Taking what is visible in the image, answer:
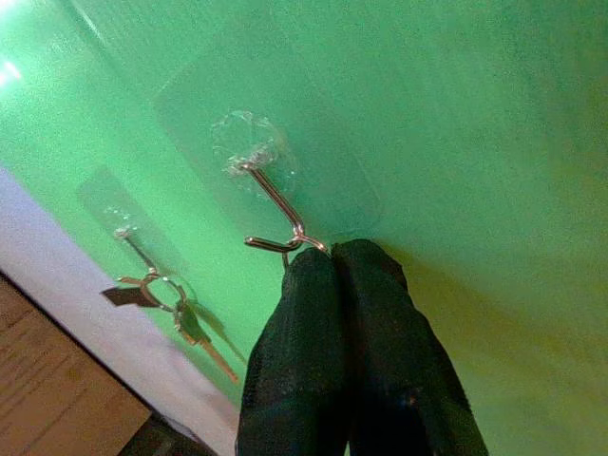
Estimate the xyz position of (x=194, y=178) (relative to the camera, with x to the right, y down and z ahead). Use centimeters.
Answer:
(-3.3, -1.4, 11.8)

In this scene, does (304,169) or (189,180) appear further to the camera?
(189,180)

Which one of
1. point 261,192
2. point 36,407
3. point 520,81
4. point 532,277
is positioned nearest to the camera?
point 520,81

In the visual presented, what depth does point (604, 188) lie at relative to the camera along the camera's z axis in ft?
0.21

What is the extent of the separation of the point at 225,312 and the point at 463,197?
128mm

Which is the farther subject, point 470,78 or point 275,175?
point 275,175

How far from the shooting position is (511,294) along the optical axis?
0.09 m

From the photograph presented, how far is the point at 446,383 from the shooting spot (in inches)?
2.40

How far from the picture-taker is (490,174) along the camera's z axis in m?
0.07

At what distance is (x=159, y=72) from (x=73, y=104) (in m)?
0.05

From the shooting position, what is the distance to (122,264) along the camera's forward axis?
0.22m

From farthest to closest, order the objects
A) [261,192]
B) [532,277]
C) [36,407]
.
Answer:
[36,407], [261,192], [532,277]

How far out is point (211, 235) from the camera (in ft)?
0.44

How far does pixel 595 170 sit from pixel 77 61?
13.0 centimetres

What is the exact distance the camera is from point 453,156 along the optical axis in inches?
2.91

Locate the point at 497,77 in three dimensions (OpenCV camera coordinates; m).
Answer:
(0.031, -0.023, 0.062)

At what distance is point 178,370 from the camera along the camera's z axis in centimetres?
33.7

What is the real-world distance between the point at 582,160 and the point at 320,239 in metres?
0.06

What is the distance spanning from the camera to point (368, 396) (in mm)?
61

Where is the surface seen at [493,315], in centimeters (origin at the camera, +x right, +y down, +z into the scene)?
(4.7, 2.3, 9.4)

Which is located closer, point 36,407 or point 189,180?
point 189,180

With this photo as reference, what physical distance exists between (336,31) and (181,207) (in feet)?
0.28

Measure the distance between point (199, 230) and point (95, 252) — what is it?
0.13m
